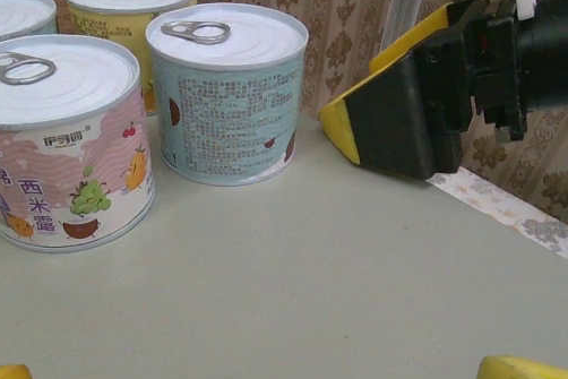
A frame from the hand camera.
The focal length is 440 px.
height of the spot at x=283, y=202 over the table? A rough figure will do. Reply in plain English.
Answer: The spot at x=283, y=202 is 0 mm above the table.
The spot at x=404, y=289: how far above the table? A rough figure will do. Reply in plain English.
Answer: The spot at x=404, y=289 is 0 mm above the table.
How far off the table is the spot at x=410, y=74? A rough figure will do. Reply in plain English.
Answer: Relative to the table, the height of the spot at x=410, y=74 is 53 mm.
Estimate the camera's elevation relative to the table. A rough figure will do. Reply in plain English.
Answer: The lens's height over the table is 137 mm.
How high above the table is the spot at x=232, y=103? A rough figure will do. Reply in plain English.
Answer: Measured up from the table, the spot at x=232, y=103 is at 44 mm.
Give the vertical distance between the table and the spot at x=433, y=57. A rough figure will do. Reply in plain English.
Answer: The spot at x=433, y=57 is 60 mm above the table.
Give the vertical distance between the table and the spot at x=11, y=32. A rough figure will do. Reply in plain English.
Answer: Measured up from the table, the spot at x=11, y=32 is at 61 mm.
